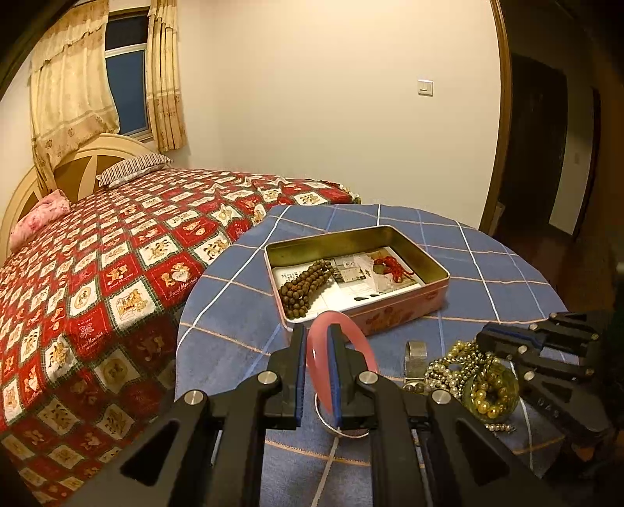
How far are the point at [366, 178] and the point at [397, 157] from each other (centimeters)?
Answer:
27.0 cm
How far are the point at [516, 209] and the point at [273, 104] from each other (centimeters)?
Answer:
218.9 cm
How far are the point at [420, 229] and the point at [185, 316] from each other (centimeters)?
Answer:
44.5 cm
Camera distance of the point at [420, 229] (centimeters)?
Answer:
45.4 cm
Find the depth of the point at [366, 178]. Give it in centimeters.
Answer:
151.3 cm
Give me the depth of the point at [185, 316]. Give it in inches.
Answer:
10.3 in
